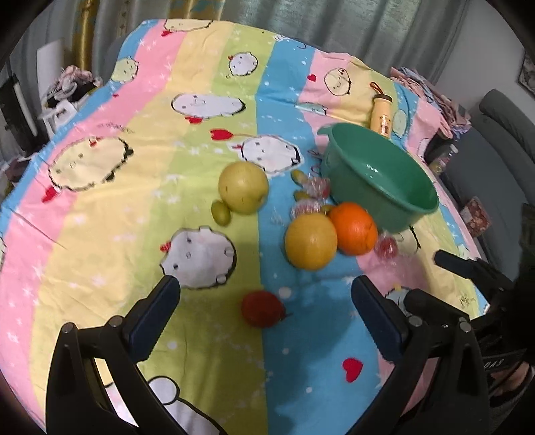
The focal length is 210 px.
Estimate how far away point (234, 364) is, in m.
0.13
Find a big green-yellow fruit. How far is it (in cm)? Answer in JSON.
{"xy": [244, 186], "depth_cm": 20.4}
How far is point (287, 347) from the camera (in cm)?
14.8
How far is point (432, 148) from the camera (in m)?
0.67
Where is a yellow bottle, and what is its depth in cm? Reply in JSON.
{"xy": [381, 112], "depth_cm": 49.1}
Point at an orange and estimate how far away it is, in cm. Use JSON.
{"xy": [355, 227], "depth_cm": 19.5}
